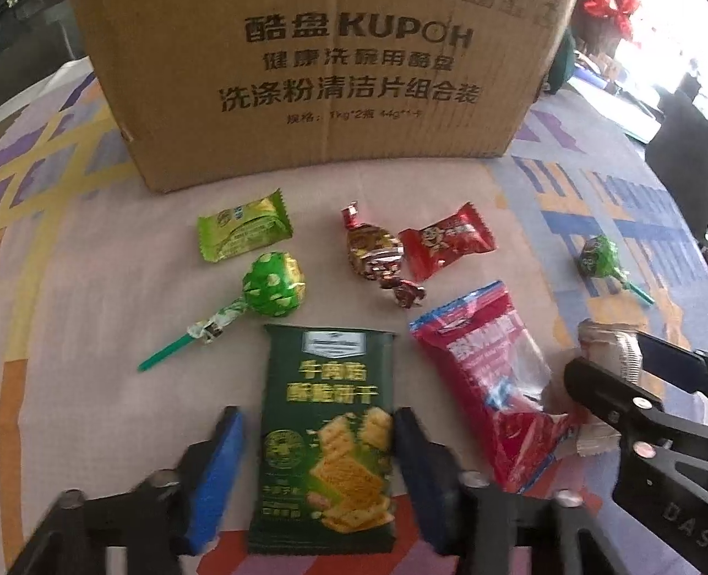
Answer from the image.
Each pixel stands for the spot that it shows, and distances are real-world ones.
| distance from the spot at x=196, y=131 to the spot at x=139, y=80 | 0.041 m |
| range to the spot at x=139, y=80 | 0.102 m |
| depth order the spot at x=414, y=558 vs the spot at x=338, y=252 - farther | The spot at x=338, y=252 |
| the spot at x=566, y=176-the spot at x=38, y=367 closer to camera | The spot at x=38, y=367 |
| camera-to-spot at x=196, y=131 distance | 0.138 m |
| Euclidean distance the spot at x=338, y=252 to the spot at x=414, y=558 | 0.134 m |
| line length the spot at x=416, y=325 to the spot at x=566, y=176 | 0.203 m |
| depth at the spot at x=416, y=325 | 0.129 m |
